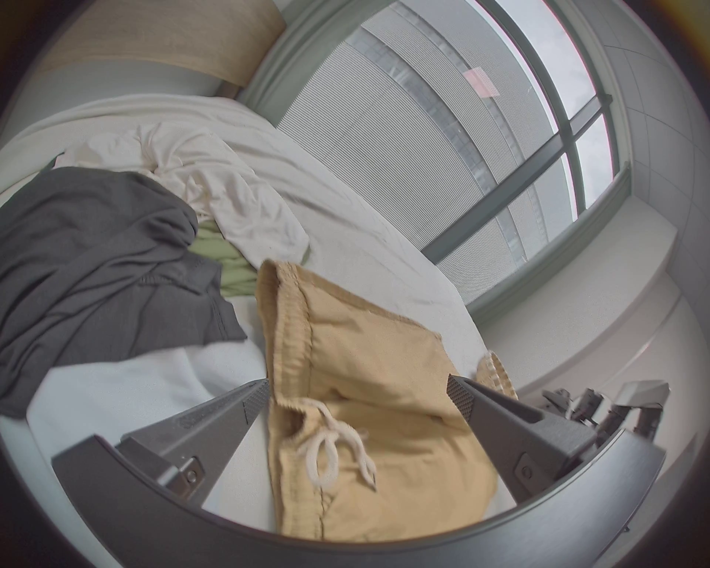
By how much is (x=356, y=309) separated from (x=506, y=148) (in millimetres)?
1526

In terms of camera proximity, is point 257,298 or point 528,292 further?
point 528,292

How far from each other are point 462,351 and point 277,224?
2.115 feet

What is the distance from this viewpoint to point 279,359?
13.2 centimetres

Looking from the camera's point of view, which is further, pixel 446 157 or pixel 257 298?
pixel 446 157

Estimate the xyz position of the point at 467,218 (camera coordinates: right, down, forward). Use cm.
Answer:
(82.1, -47.8, 122.9)

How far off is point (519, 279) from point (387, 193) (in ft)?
4.52

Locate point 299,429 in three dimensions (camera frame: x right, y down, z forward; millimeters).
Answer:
(-43, 115, 126)

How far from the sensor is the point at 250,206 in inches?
8.38

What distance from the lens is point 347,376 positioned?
0.477 ft

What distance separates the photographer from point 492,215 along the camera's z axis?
3.682 ft

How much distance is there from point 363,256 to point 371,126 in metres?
0.90

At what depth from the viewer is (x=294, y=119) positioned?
792 millimetres

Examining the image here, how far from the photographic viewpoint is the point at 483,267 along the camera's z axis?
144.1 centimetres

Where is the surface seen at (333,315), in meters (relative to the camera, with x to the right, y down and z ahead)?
(-0.019, 0.028, 0.173)

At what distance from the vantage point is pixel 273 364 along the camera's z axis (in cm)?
13.5

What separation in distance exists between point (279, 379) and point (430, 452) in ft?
0.77

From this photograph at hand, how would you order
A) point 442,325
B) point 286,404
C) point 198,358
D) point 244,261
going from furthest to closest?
1. point 442,325
2. point 244,261
3. point 286,404
4. point 198,358

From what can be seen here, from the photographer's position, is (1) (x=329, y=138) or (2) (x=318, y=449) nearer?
(2) (x=318, y=449)

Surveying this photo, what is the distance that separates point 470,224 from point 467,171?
371 millimetres

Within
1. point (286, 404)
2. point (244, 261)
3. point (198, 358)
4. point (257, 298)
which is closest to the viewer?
point (198, 358)

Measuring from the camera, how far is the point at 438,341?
0.47 metres

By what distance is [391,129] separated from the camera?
87.5 cm
